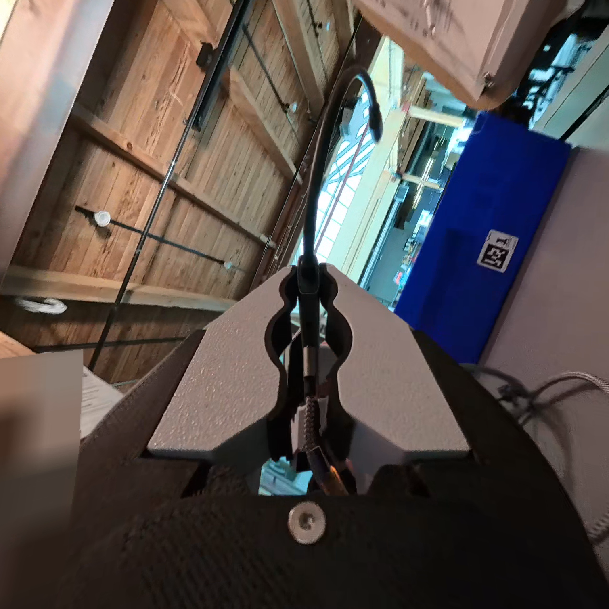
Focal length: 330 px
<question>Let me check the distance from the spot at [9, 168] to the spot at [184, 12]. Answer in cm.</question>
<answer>~216.6 centimeters</answer>
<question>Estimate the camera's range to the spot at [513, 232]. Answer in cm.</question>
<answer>Roughly 34.5 centimeters.</answer>
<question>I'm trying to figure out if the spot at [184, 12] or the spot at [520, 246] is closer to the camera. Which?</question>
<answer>The spot at [520, 246] is closer to the camera.</answer>
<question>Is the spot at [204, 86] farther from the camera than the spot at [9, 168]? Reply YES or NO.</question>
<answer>YES</answer>
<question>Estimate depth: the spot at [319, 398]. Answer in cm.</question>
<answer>The camera is 19.1 centimeters from the spot at [319, 398].</answer>
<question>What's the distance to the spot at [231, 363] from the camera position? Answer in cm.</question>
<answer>About 8.3 centimeters from the camera.</answer>
